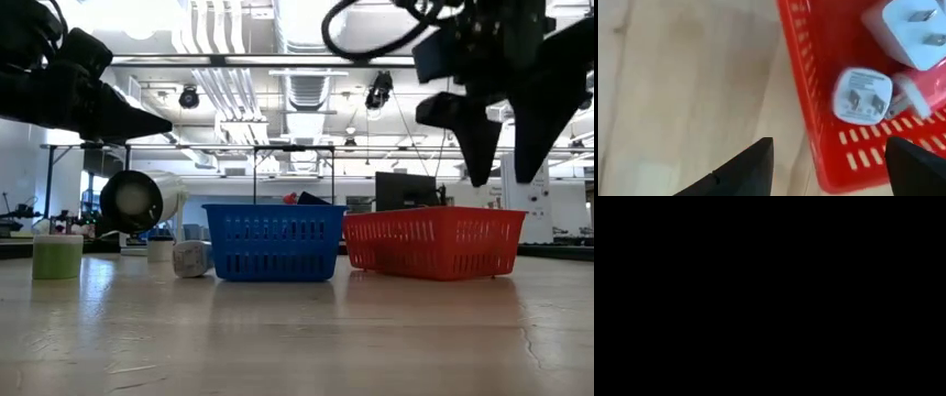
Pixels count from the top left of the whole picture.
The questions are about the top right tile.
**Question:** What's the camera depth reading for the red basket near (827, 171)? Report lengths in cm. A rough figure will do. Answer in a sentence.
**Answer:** In camera coordinates, the red basket near (827, 171) has a depth of 14 cm.

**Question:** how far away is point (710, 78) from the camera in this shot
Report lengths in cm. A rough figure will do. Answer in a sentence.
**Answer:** The scene depth at point (710, 78) is 18 cm.

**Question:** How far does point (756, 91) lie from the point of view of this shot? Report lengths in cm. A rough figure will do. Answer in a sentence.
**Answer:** Point (756, 91) sits 18 cm from the camera.

